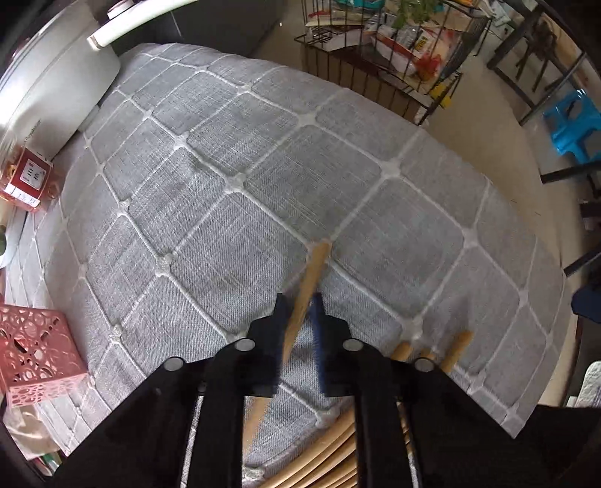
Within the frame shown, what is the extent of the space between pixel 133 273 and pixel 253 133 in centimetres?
13.3

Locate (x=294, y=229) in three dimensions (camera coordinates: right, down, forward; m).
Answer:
(-0.004, -0.009, 0.133)

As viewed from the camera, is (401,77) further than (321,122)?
Yes

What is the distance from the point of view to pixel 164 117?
16.1 cm

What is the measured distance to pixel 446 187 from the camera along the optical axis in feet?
0.438

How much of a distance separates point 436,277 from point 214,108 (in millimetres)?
207

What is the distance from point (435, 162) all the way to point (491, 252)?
0.075m

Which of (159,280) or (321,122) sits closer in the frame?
(159,280)

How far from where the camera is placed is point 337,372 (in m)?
0.072

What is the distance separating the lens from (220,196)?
140mm

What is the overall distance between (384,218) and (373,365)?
88 millimetres

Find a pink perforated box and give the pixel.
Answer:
[35, 353]

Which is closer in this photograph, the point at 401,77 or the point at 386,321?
the point at 386,321

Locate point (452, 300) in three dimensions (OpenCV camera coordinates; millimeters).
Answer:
(92, 33, 116)

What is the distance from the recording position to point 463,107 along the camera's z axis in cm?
56.0

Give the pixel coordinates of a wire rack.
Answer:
(394, 56)

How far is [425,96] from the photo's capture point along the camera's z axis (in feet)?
0.915

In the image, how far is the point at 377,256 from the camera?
0.415ft

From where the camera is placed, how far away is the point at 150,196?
14.4 cm

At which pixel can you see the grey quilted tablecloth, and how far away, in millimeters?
(232, 180), 142 millimeters

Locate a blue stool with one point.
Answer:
(574, 124)
